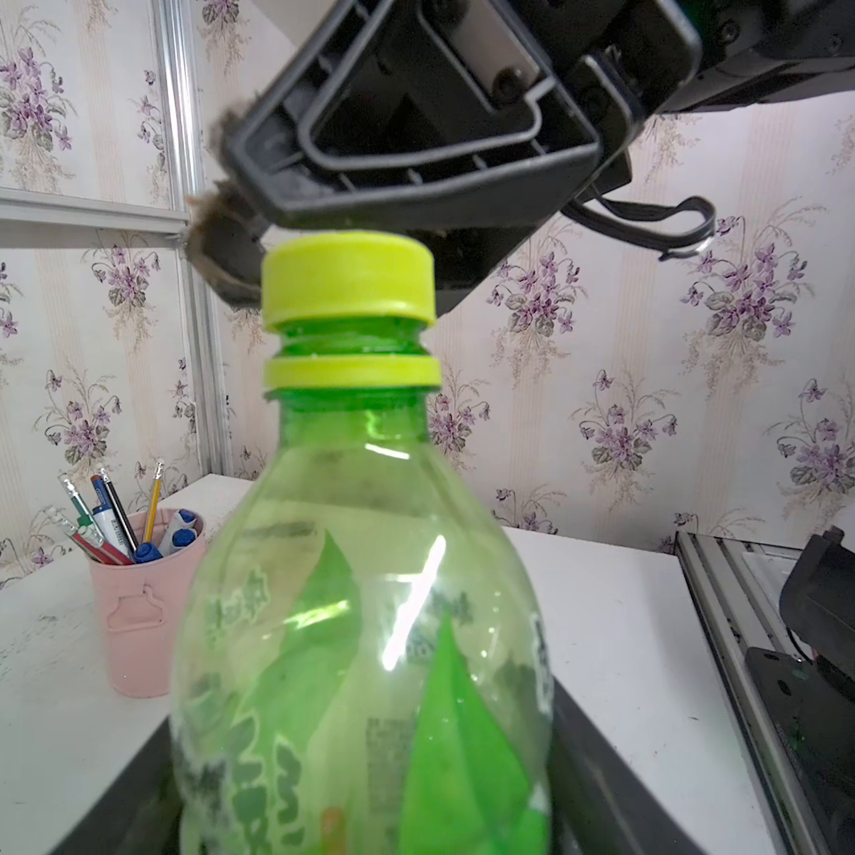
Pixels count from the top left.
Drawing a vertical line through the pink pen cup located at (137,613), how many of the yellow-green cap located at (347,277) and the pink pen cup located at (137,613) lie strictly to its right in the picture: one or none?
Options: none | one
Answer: one
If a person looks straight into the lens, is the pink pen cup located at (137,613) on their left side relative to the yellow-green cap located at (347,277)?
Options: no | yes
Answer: no
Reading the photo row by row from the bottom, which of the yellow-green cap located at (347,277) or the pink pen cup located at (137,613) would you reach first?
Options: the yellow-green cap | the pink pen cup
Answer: the pink pen cup
